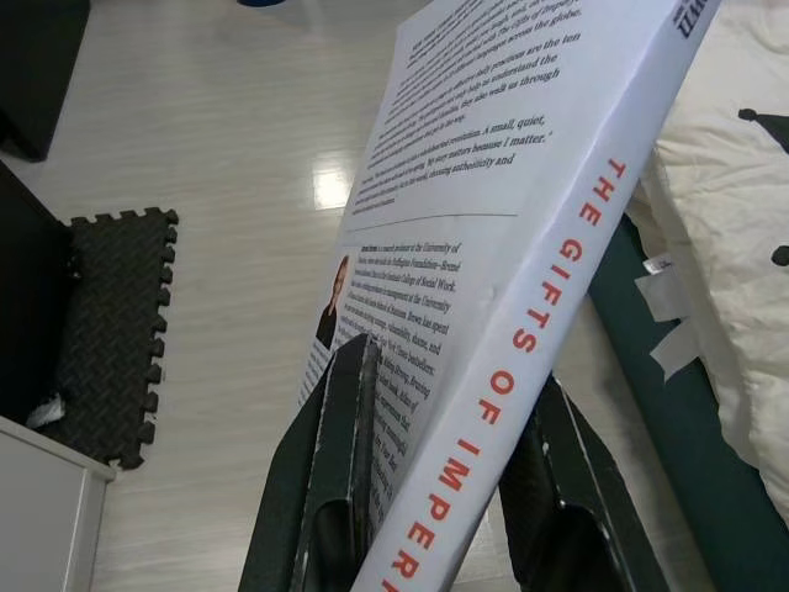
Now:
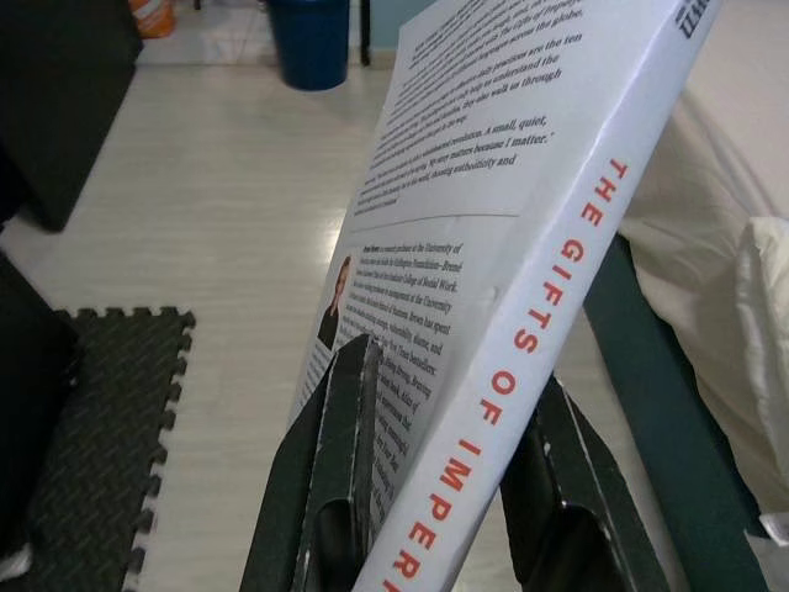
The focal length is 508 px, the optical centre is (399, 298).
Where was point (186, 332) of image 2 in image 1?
[171, 227]
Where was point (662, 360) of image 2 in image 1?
hidden
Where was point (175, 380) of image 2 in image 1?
[166, 266]
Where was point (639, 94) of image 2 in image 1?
moved
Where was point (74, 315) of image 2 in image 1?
[68, 224]
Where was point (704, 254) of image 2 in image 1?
hidden
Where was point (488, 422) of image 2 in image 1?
moved
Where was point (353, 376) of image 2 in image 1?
on the gripper
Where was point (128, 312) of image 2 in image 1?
[116, 216]
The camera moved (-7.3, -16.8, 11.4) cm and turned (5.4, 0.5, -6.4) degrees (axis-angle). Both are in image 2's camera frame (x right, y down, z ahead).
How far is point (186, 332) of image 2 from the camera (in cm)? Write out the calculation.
Match in image 1: (171, 227)
Lens distortion: small
Corrected for the turn = (171, 227) rotated by (-5.4, -0.5, 6.4) degrees = (175, 250)
Parallax in y = 250 - 332 = -82 px
Pixels from centre = 250 - 298 = -48 px
Depth = (focal length * move down - pixels from centre * move ahead) / parallax = (508 * (-16.8) - (-48) * 11.4) / (-82) = (-8534.4 - (-547.2)) / (-82) = -7987.2 / (-82) = 97.4 cm
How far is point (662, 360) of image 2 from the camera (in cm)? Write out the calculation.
Match in image 1: hidden, so can't triangulate
Depth by eye ~ 75.9 cm
